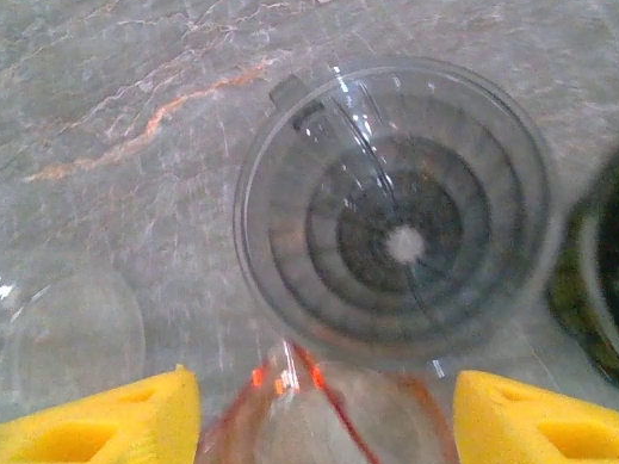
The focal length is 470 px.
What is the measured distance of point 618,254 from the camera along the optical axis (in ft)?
0.62

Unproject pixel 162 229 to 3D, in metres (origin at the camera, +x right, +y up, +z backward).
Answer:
(-0.084, 0.002, -0.269)

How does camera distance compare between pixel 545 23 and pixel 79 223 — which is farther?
pixel 79 223

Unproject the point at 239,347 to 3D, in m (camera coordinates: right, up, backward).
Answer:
(-0.036, -0.059, -0.243)

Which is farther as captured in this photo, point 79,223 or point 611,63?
point 79,223

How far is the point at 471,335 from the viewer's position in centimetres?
13.6

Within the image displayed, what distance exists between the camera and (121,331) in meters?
0.26

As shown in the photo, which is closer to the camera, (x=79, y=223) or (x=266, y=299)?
(x=266, y=299)

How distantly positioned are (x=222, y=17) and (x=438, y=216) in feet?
0.64

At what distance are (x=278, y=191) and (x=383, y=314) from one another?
0.192ft

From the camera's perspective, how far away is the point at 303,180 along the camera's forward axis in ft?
0.59

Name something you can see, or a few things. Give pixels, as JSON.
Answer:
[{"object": "clear dripper", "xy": [397, 216]}]

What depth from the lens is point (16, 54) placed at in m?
0.33

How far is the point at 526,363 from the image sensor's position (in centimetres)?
20.3

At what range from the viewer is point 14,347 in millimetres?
283

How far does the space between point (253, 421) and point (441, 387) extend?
93 mm

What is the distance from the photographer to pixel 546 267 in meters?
0.13

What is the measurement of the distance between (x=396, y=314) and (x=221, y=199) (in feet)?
0.45
